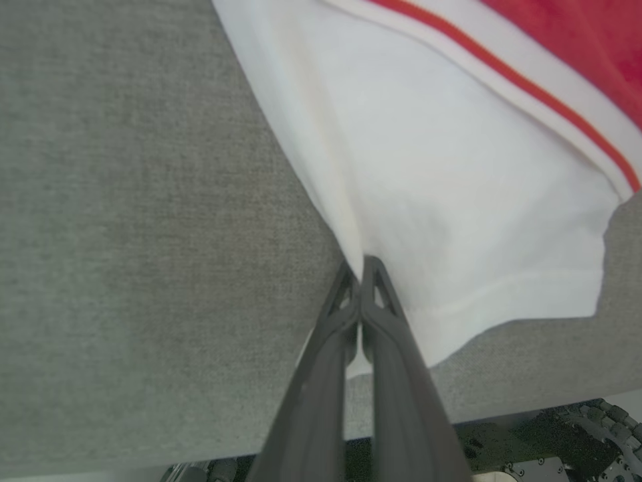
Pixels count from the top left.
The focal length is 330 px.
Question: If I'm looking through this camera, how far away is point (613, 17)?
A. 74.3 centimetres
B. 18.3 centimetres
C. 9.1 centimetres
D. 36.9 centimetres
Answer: C

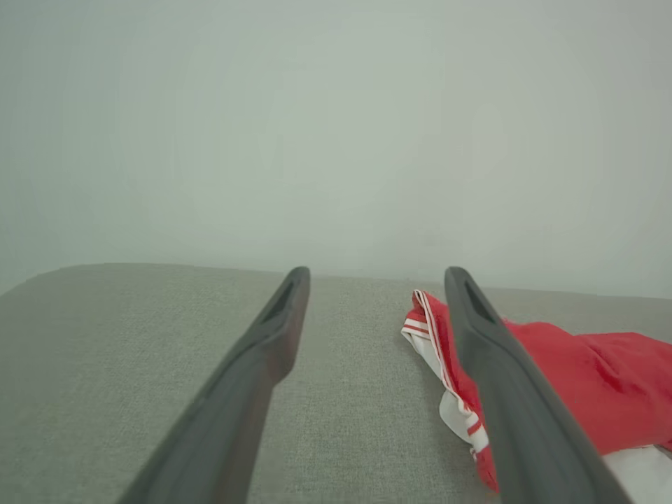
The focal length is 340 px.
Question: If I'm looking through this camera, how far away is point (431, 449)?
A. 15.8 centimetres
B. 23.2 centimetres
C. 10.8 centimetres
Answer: B

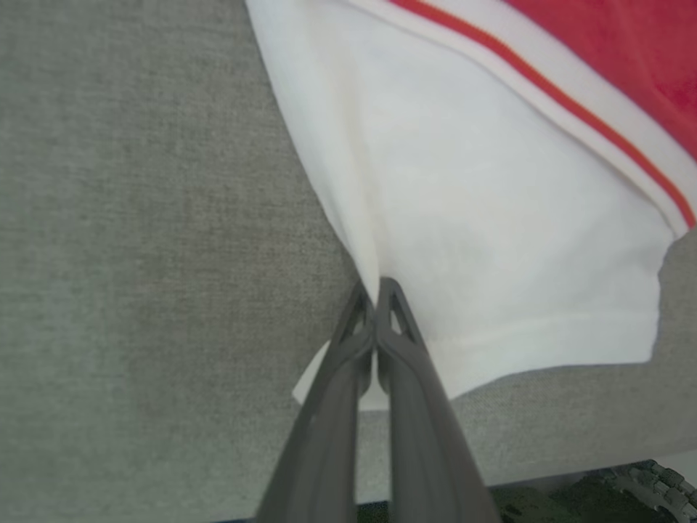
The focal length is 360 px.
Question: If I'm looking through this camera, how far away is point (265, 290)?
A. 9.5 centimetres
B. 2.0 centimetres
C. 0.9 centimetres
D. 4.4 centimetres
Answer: A

